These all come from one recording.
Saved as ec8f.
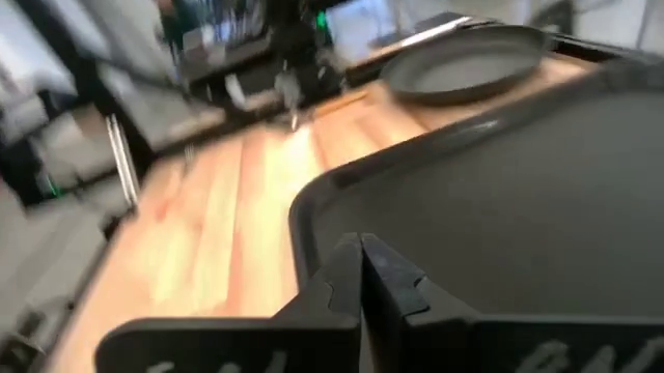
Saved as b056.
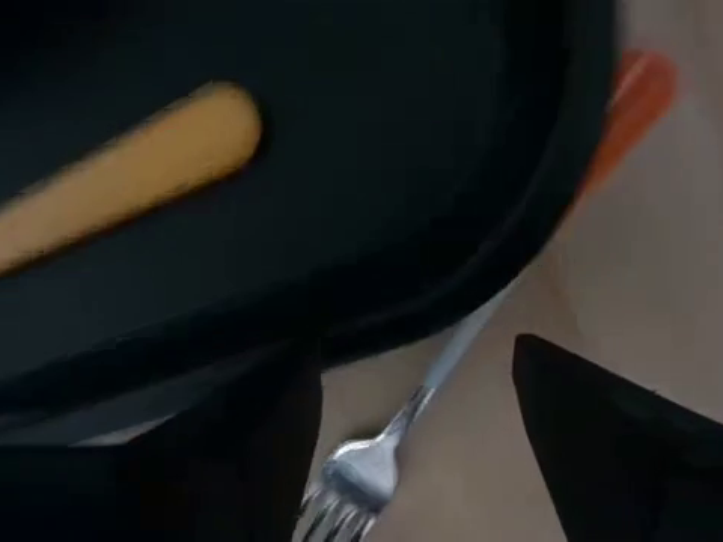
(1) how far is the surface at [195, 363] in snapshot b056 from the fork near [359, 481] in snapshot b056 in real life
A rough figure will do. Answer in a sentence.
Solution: Measured point to point, the fork near [359, 481] in snapshot b056 and the surface at [195, 363] in snapshot b056 are 2 inches apart.
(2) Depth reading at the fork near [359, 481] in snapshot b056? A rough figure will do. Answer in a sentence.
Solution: The distance between the lens and the fork near [359, 481] in snapshot b056 is 6 inches.
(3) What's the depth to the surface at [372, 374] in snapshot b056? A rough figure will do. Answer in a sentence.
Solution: The camera is separated from the surface at [372, 374] in snapshot b056 by 5 inches.
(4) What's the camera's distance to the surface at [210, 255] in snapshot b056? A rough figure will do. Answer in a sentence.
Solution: Looking through the camera, the surface at [210, 255] in snapshot b056 is about 5 inches away.
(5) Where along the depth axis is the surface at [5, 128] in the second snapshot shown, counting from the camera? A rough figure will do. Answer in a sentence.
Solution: From the look of it, the surface at [5, 128] in the second snapshot shown is 5 inches from the camera.
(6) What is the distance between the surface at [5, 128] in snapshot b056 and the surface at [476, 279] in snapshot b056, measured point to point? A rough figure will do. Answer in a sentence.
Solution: The distance separating the surface at [5, 128] in snapshot b056 and the surface at [476, 279] in snapshot b056 is roughly 5 inches.
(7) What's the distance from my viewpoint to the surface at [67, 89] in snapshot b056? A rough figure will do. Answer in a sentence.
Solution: From the lens, the surface at [67, 89] in snapshot b056 is about 5 inches away.
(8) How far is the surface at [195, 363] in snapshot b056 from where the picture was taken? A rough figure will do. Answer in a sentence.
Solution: The surface at [195, 363] in snapshot b056 appears at a camera distance of 5 inches.
